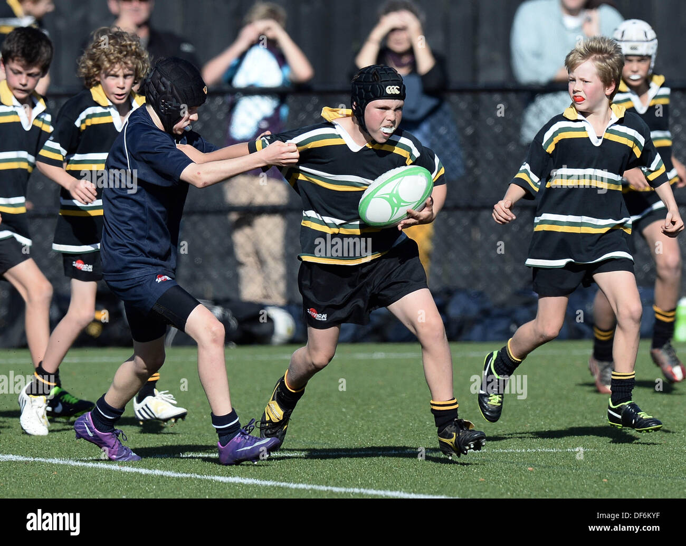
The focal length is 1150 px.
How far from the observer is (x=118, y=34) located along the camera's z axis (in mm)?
6648

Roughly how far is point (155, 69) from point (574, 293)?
627 cm

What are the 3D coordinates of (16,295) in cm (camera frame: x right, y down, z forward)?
(-303, 21, 1067)

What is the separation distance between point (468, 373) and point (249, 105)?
12.9 ft

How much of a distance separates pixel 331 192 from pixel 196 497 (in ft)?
5.37

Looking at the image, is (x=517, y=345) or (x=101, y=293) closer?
(x=517, y=345)

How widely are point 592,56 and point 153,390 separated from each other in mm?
3087

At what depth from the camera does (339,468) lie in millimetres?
5113

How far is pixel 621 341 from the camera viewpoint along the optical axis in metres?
5.92

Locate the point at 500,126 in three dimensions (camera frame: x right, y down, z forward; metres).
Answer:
(1.66, -1.54, 12.12)

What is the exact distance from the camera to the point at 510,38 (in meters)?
13.0

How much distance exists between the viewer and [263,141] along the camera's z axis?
5.27m

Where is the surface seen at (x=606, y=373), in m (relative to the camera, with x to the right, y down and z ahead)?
(1.76, 0.67, 7.68)

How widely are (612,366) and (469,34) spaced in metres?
6.34

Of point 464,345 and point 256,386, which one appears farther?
point 464,345

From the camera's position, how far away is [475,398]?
752 cm

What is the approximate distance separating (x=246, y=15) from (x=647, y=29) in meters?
5.77

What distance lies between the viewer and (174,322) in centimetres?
507

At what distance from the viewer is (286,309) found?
10844 mm

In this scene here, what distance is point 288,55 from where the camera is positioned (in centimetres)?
1091
